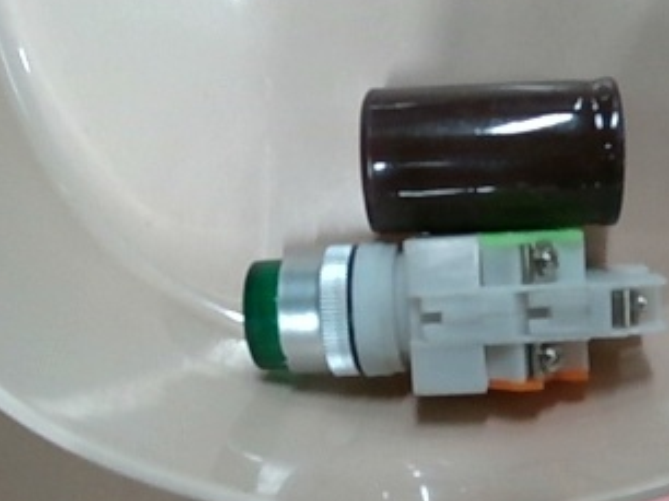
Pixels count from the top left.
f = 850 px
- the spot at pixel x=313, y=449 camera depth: 17 cm
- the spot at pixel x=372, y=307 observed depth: 18 cm
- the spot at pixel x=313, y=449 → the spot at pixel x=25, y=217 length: 8 cm
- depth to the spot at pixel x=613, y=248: 19 cm
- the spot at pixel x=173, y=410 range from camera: 17 cm
